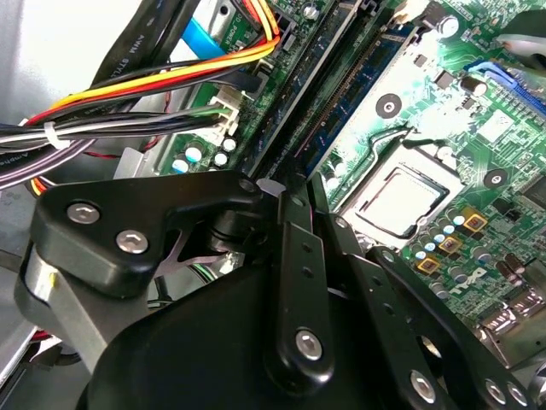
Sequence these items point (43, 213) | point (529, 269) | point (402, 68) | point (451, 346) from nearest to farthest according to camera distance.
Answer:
point (43, 213), point (451, 346), point (402, 68), point (529, 269)

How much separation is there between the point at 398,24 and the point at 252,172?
0.278 feet

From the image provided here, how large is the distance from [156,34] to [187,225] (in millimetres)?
56

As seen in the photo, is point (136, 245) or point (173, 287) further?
point (173, 287)

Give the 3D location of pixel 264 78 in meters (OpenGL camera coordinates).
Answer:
(-0.003, 0.048, -0.130)

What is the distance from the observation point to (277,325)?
0.07 meters

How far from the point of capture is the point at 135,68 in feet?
0.34

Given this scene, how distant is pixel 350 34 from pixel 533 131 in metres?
0.11

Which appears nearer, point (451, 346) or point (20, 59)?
point (451, 346)

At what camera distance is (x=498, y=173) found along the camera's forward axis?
177 millimetres

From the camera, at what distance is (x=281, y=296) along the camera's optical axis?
0.243 feet

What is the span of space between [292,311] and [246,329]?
0.01m

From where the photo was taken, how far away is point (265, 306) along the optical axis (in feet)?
0.26

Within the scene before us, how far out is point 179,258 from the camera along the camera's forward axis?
10.6 centimetres

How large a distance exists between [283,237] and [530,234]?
181 mm

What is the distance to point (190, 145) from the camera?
164mm

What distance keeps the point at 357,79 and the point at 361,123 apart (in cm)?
2.6

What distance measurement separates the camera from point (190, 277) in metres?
0.23

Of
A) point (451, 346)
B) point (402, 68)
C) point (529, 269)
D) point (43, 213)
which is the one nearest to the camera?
point (43, 213)

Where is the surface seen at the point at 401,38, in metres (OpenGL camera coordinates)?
(0.047, 0.060, -0.122)

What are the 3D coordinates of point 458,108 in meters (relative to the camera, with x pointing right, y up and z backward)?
(0.088, 0.044, -0.158)

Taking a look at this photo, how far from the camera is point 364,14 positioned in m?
0.13

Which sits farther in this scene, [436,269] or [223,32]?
[436,269]
